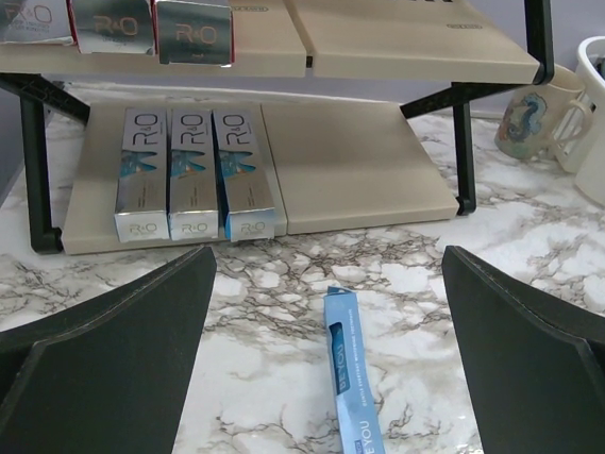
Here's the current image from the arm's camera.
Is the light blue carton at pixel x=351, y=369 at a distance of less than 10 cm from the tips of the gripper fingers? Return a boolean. False
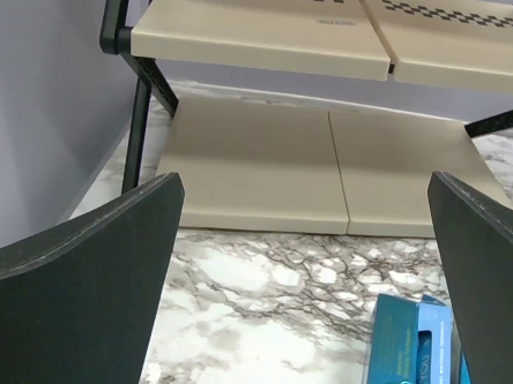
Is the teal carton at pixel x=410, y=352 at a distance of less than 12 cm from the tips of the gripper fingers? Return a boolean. False
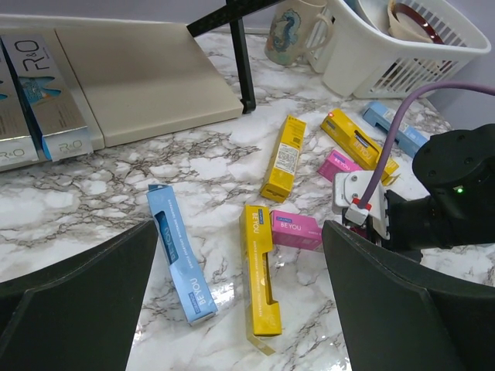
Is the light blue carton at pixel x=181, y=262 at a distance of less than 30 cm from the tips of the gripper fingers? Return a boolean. True
